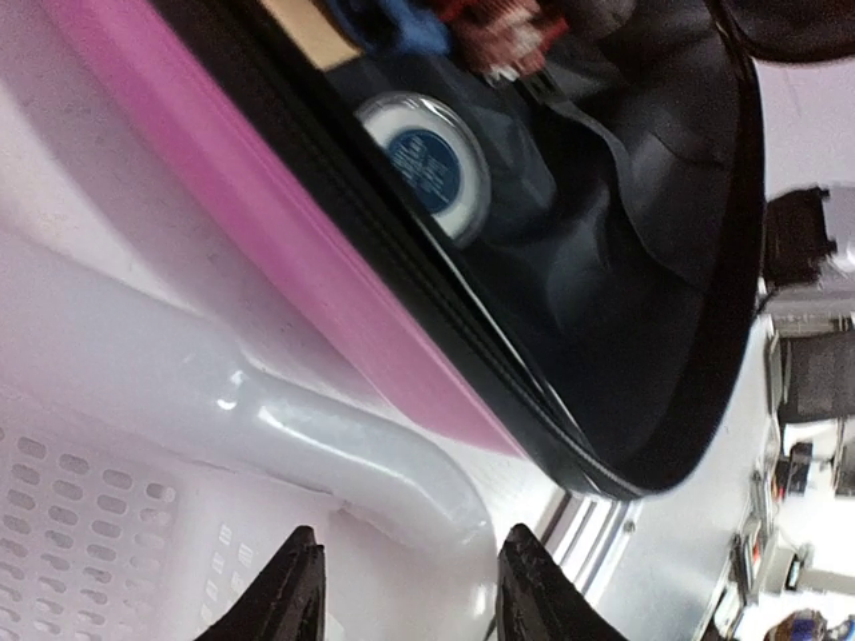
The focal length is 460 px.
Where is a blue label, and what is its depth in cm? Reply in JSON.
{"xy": [422, 156], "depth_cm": 16.3}
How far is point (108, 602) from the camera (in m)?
0.119
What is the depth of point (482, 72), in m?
0.181
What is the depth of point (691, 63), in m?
0.276
